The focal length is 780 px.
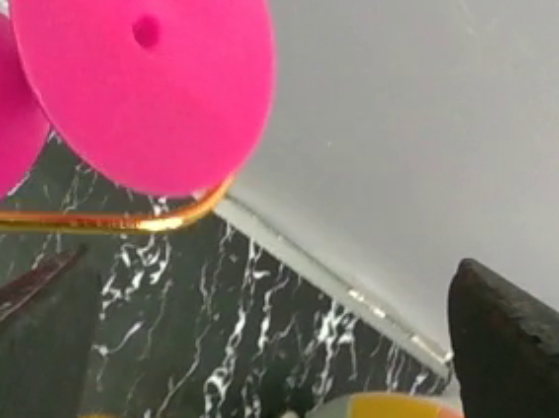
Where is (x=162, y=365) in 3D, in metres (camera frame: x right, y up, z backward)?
(-0.092, -0.124, -0.618)

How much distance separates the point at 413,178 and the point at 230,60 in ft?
1.454

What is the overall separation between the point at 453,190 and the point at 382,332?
0.964 ft

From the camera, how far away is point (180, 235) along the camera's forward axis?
64.1cm

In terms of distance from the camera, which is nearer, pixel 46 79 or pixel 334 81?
pixel 46 79

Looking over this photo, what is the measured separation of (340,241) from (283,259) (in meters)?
0.060

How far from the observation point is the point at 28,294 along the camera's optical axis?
0.397 ft

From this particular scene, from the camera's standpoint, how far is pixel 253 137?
0.189 meters

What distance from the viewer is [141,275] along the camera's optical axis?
23.87 inches

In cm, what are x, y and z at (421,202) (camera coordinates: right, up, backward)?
(11.8, 0.6, -64.5)

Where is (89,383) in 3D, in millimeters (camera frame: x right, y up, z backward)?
(-137, -126, -565)

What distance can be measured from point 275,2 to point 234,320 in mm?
317

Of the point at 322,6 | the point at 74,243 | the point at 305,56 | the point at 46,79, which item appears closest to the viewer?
the point at 46,79

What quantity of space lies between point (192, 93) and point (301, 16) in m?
0.306

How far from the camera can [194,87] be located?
178 mm

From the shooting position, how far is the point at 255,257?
71.1cm

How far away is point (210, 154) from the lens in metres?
0.178

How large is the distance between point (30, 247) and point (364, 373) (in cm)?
42.6

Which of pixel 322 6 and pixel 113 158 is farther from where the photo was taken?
pixel 322 6

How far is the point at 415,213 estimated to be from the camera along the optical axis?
66.7 cm

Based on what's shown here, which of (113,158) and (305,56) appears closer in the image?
(113,158)

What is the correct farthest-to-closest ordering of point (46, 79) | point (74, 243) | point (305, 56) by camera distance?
point (74, 243) → point (305, 56) → point (46, 79)

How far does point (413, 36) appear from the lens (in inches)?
18.06
